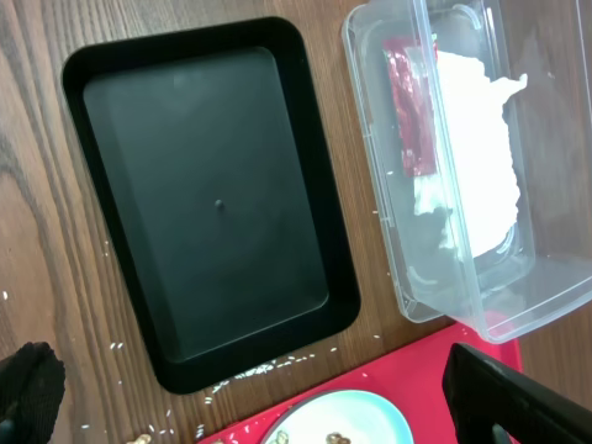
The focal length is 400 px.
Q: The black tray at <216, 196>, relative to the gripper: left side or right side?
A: left
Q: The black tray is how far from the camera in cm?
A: around 35.0 cm
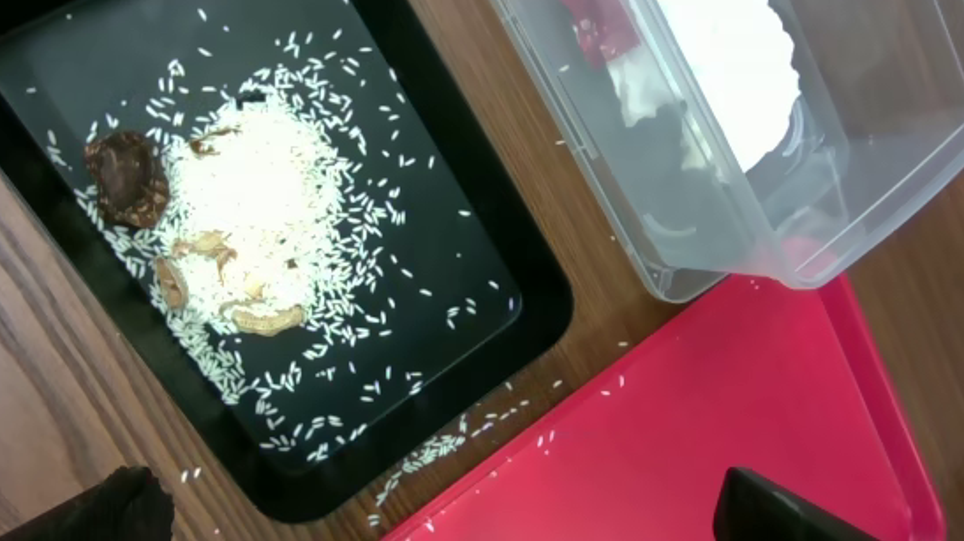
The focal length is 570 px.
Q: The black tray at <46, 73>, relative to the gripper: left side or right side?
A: left
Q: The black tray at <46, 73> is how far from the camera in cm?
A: around 25.9 cm
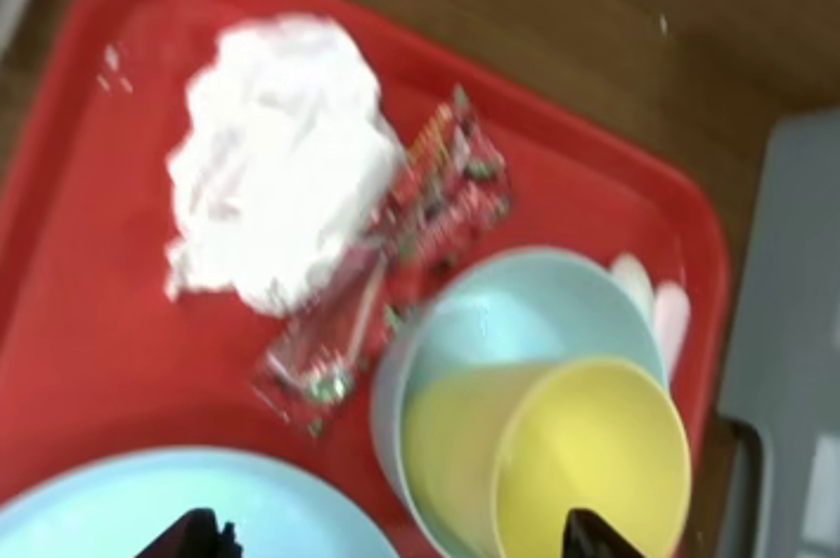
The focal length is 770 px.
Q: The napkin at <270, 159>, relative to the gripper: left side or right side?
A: left
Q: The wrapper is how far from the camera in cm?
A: around 28.6 cm
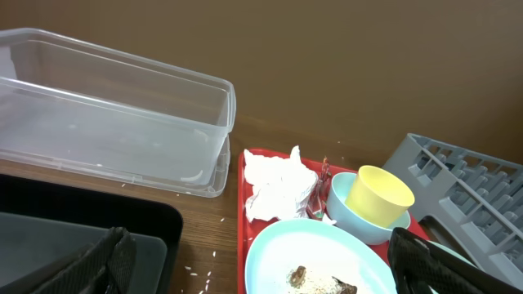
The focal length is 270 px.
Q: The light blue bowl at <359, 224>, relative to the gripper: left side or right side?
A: right
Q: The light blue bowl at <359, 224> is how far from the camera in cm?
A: around 34.1 cm
